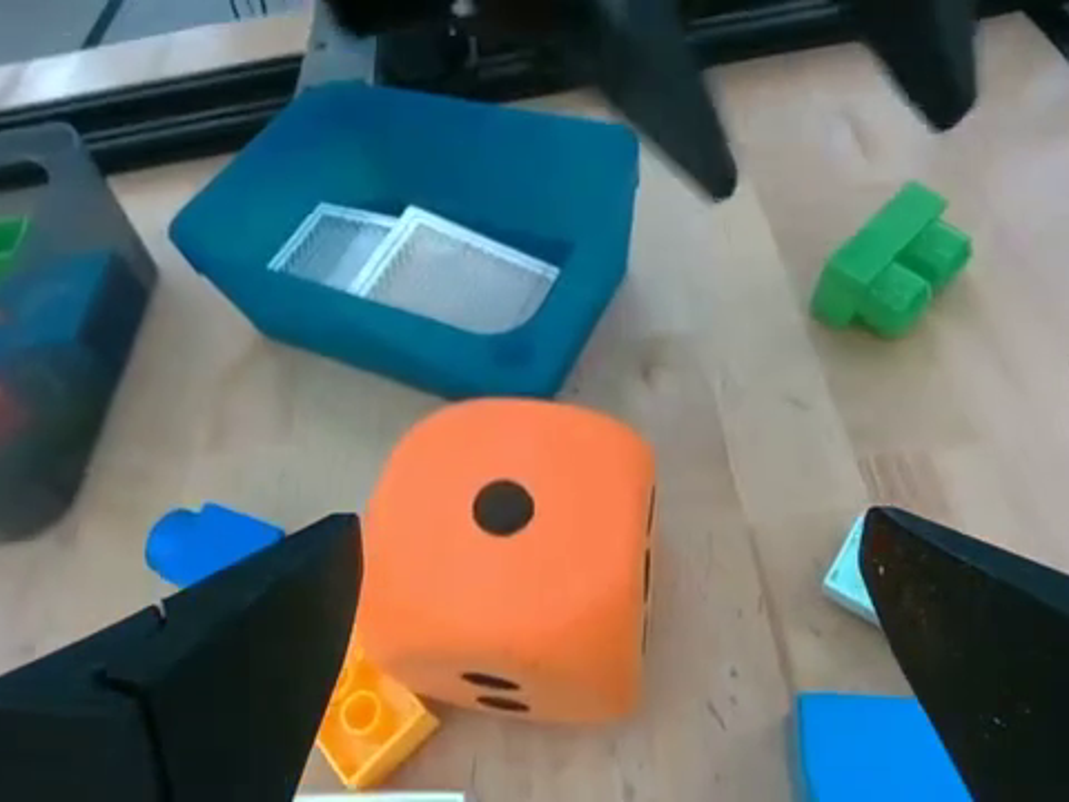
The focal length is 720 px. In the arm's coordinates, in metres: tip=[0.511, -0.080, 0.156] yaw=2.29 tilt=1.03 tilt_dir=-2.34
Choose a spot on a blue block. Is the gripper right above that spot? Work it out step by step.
Blue block: at (201, 542)
Where the gripper would land: (638, 767)
Gap right in the picture ~ -0.154 m
Gap up in the picture ~ 0.073 m
Picture right, in the arm's axes = (cos(yaw), sin(yaw)) = (cos(2.29), sin(2.29)) = (-0.659, 0.752)
Picture up, in the arm's axes = (-sin(yaw), cos(yaw)) = (-0.752, -0.659)
Move = gap right * picture right + gap up * picture up = -0.154 * (-0.659, 0.752) + 0.073 * (-0.752, -0.659) = (0.047, -0.164) m
Goal = tip + move = (0.511, -0.080) + (0.047, -0.164) = (0.558, -0.244) m
Length of the move = sqrt(0.047**2 + (-0.164)**2) = 0.171 m
Lined up (within 0.02 m)? 0.171 >= 0.02, so no
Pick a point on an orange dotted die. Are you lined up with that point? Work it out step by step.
Orange dotted die: at (513, 500)
Where the gripper would land: (638, 767)
Gap right in the picture ~ -0.028 m
Gap up in the picture ~ 0.051 m
Picture right, in the arm's axes = (cos(yaw), sin(yaw)) = (cos(2.29), sin(2.29)) = (-0.659, 0.752)
Picture up, in the arm's axes = (-sin(yaw), cos(yaw)) = (-0.752, -0.659)
Move = gap right * picture right + gap up * picture up = -0.028 * (-0.659, 0.752) + 0.051 * (-0.752, -0.659) = (-0.020, -0.055) m
Goal = tip + move = (0.511, -0.080) + (-0.020, -0.055) = (0.491, -0.135) m
Length of the move = sqrt((-0.020)**2 + (-0.055)**2) = 0.059 m
Lined up (within 0.02 m)? 0.059 >= 0.02, so no
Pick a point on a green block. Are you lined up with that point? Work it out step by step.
Green block: at (894, 266)
Where the gripper would land: (638, 767)
Gap right in the picture ~ 0.120 m
Gap up in the picture ~ 0.175 m
Picture right, in the arm's axes = (cos(yaw), sin(yaw)) = (cos(2.29), sin(2.29)) = (-0.659, 0.752)
Picture up, in the arm's axes = (-sin(yaw), cos(yaw)) = (-0.752, -0.659)
Move = gap right * picture right + gap up * picture up = 0.120 * (-0.659, 0.752) + 0.175 * (-0.752, -0.659) = (-0.211, -0.025) m
Goal = tip + move = (0.511, -0.080) + (-0.211, -0.025) = (0.300, -0.105) m
Length of the move = sqrt((-0.211)**2 + (-0.025)**2) = 0.212 m
Lined up (within 0.02 m)? 0.212 >= 0.02, so no
